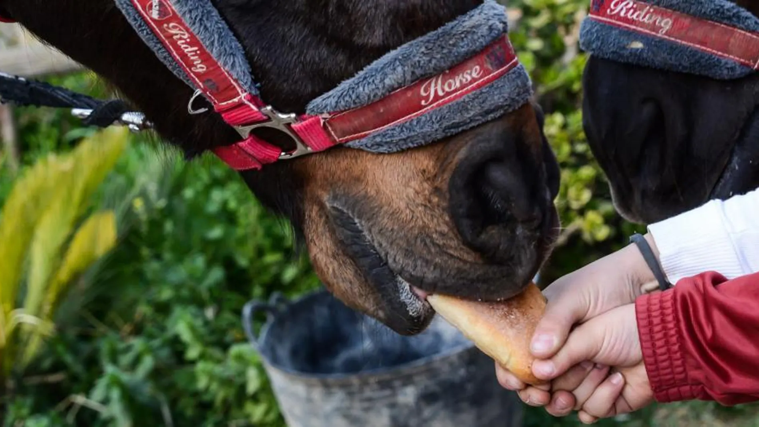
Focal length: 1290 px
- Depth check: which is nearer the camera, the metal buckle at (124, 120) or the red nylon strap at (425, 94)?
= red nylon strap
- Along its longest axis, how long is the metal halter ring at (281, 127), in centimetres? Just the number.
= 6.7
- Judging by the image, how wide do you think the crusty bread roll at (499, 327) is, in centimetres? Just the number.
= 6.9
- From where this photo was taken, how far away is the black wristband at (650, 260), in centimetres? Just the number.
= 112.3
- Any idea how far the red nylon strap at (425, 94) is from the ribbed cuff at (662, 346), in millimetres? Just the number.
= 274
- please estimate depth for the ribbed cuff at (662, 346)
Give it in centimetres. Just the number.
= 101.3
